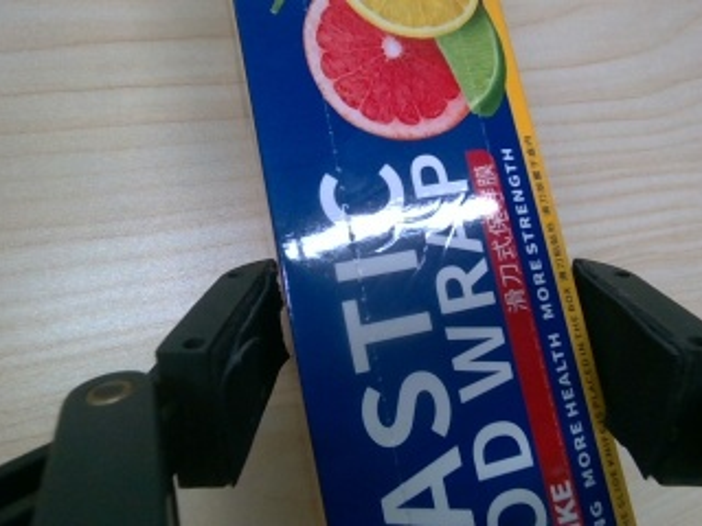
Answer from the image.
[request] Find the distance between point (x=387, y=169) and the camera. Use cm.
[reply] Approximately 7.4 cm.
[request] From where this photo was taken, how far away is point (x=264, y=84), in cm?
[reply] Approximately 7.4 cm.
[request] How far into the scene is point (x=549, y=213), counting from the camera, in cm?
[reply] Approximately 7.6 cm.
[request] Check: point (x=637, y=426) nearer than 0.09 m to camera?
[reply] Yes.
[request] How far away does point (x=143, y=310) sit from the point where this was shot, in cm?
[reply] Approximately 12.0 cm.
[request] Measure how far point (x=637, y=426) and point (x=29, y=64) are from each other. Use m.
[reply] Approximately 0.157 m.
